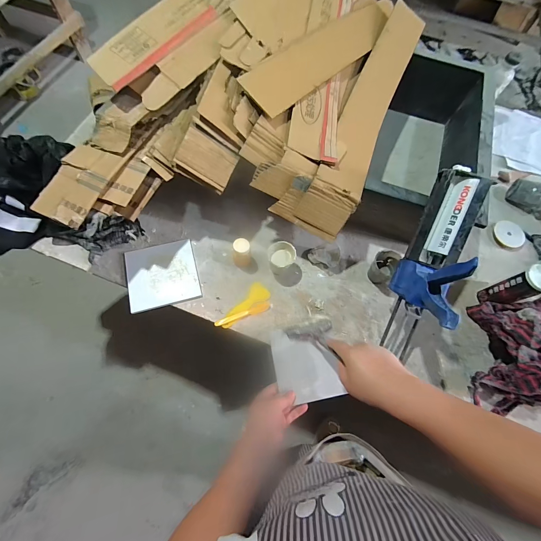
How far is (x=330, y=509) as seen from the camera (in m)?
0.274

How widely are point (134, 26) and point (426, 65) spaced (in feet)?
2.372

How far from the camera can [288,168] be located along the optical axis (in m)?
0.543

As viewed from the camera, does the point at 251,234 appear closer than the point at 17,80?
Yes

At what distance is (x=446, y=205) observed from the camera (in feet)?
1.725

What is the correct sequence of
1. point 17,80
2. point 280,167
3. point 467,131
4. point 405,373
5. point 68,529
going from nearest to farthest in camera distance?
point 405,373, point 280,167, point 467,131, point 68,529, point 17,80

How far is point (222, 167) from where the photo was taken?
0.549m

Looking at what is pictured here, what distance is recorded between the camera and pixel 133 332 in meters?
1.297

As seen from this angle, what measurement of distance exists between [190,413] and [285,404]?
877 mm

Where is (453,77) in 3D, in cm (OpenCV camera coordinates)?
(49.5, -52.4, 75.7)

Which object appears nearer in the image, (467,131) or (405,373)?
(405,373)

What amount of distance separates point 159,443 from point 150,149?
1170 mm

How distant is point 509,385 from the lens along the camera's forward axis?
50.9 centimetres

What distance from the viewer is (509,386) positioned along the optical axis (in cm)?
50.9

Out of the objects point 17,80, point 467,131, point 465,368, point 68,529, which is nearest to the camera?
point 465,368

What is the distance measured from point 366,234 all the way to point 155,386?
3.563 ft

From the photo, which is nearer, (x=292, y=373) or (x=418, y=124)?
(x=292, y=373)

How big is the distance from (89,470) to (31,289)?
3.011 ft

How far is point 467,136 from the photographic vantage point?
687 mm

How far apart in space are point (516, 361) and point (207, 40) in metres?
0.857

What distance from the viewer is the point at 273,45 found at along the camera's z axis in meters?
0.589

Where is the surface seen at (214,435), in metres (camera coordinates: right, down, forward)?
(-0.241, 0.713, 1.210)

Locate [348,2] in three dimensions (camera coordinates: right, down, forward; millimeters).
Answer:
(193, -660, 689)
